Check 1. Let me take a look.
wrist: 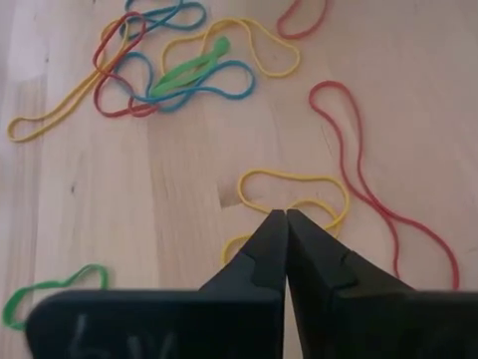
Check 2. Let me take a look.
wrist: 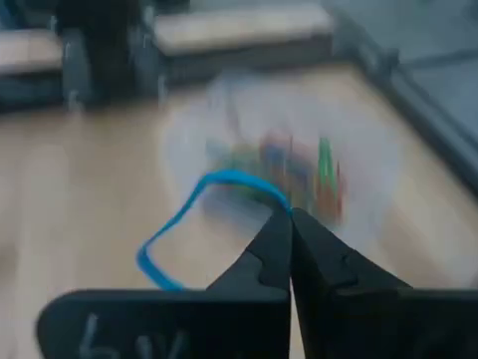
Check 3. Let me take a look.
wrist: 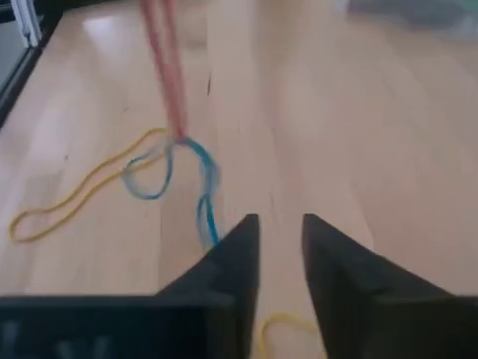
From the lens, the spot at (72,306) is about 3.5 cm away.
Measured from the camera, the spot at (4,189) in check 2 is 33.9 cm away.
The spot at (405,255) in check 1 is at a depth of 16.9 cm.
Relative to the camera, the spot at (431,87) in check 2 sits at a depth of 194.9 cm.
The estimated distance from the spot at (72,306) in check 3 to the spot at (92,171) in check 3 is 27.5 cm.
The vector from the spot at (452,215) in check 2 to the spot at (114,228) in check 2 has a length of 36.2 cm.
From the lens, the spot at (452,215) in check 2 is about 35.1 cm away.
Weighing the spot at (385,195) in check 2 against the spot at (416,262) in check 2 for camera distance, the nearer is the spot at (416,262) in check 2.
